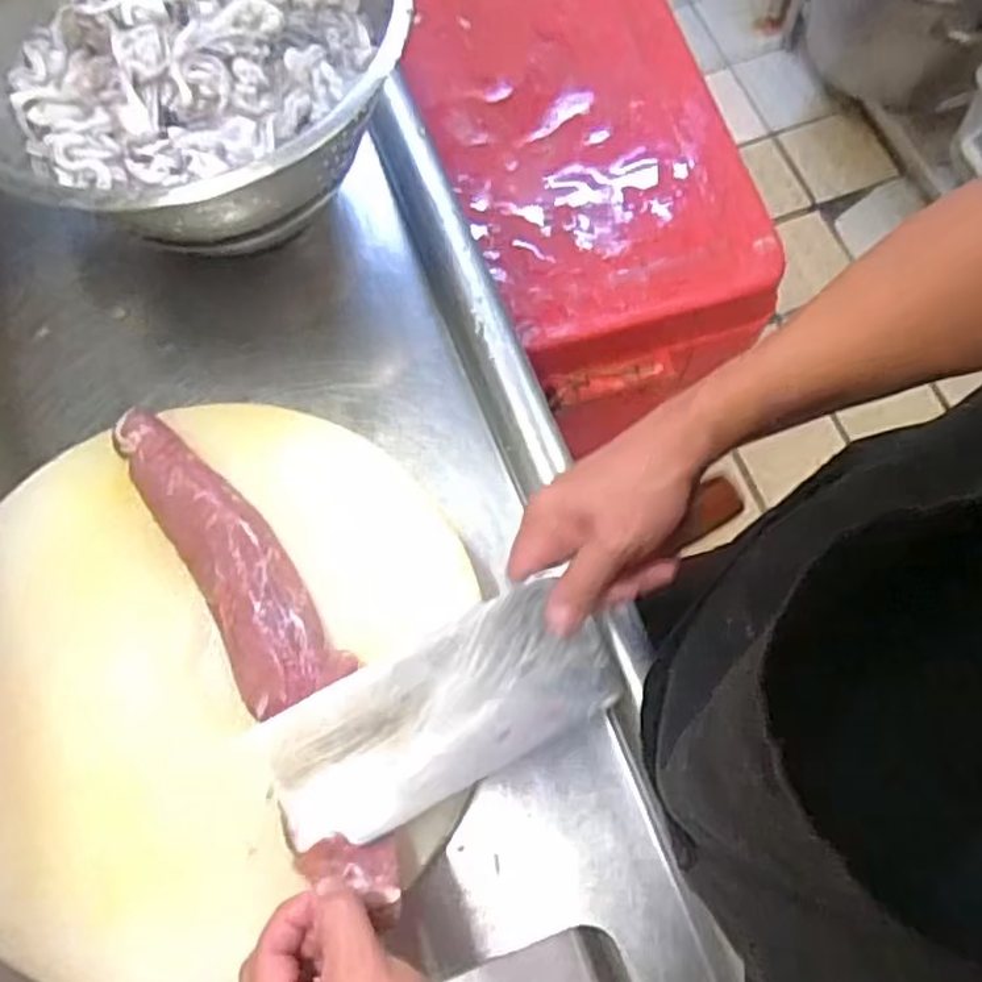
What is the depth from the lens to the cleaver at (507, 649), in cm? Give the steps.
Edge pixels: (269, 764), (742, 504)
True size across the view ≈ 30.3 cm
Size in the image = √((742 − 269)² + (764 − 504)²) = 540 px
Focal length ≈ 820 px
Depth = focal length × true size / size in the image = 820 × 30.3 / 540 = 46.0 cm
